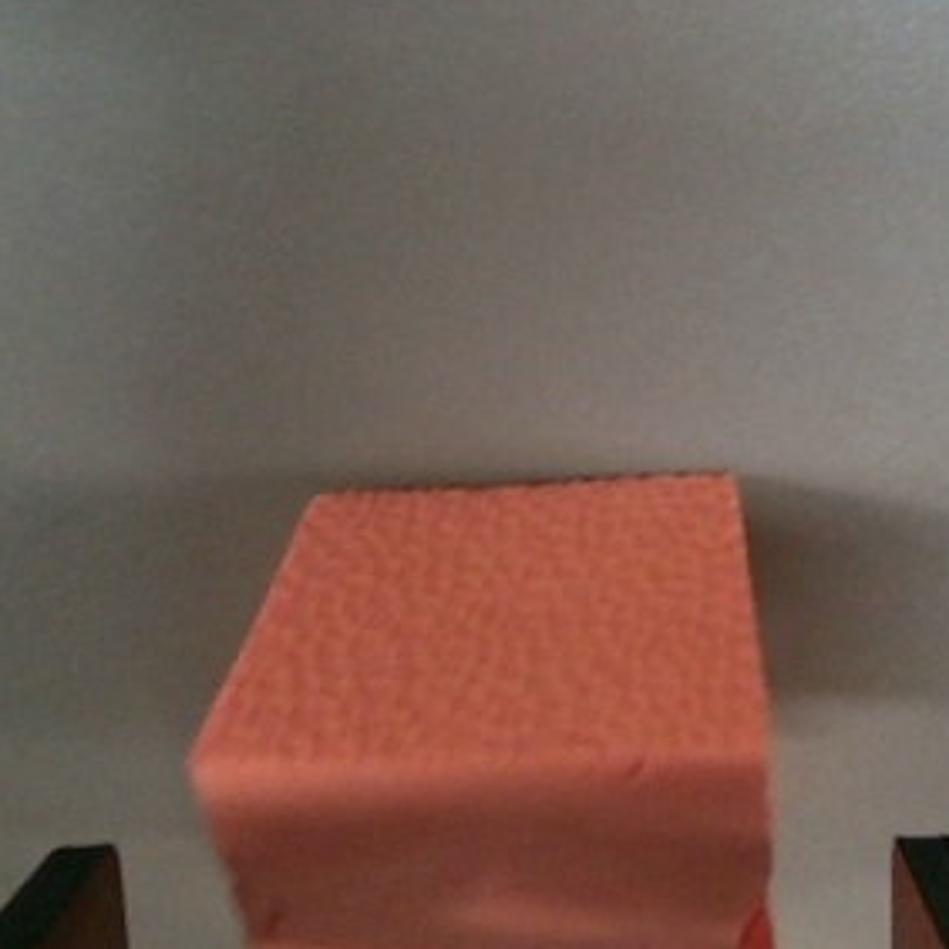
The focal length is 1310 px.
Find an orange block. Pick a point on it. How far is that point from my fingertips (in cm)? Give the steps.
Where the fingertips would meet: at (511, 866), depth ≈ 16.4 cm
Orange block: at (479, 758), depth ≈ 13.1 cm
Ahead = object depth − fingertip depth = 13.1 − 16.4 = -3.3 cm
Right of the fingertips ≈ -0.1 cm
Down from the fingertips ≈ -2.3 cm
Distance = √(ahead² + right² + down²) = √((-3.3)² + (-0.1)² + (-2.3)²) = 4.0 cm
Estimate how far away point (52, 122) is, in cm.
16.4
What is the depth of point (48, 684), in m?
0.20
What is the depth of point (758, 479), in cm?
17.9
